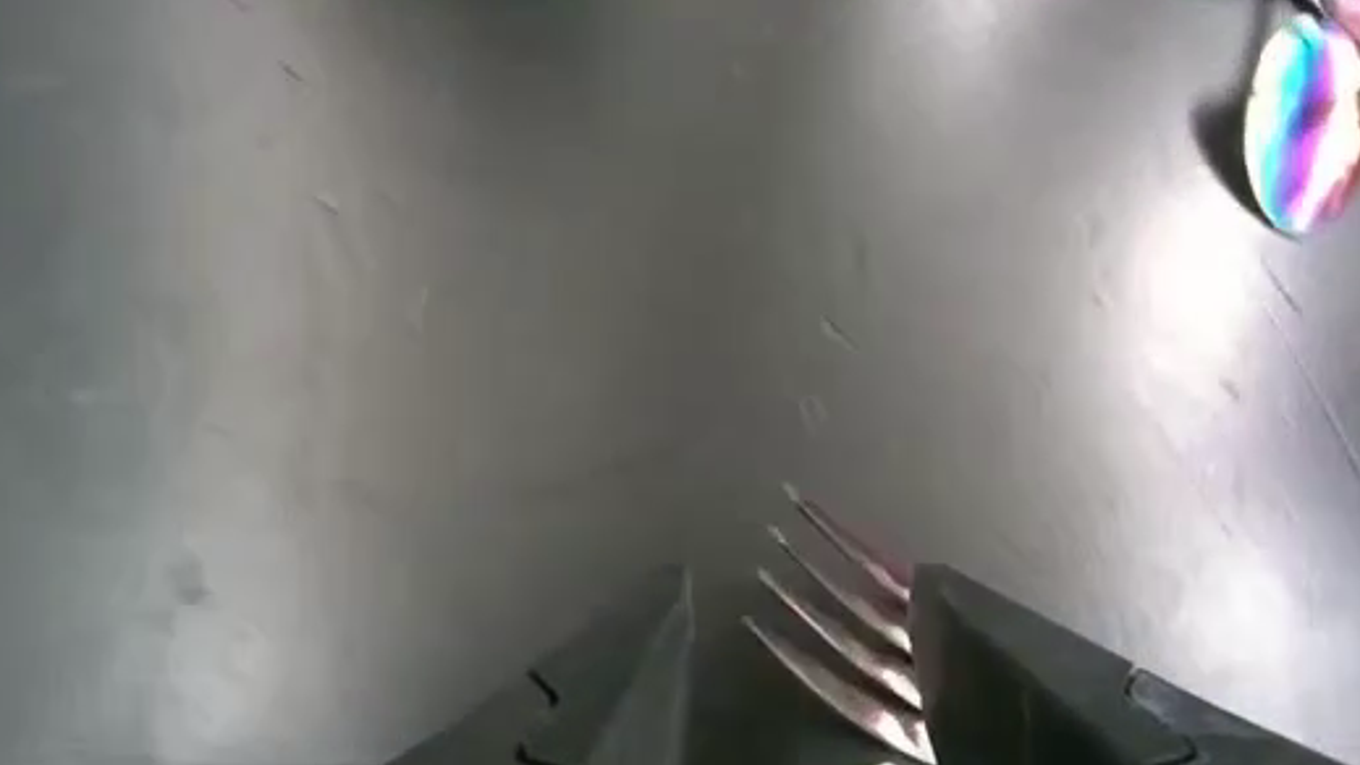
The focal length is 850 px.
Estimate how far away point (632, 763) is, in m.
0.07
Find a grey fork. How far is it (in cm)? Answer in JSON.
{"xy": [868, 695], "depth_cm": 13.0}
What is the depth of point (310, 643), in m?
0.11
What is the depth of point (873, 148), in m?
0.17
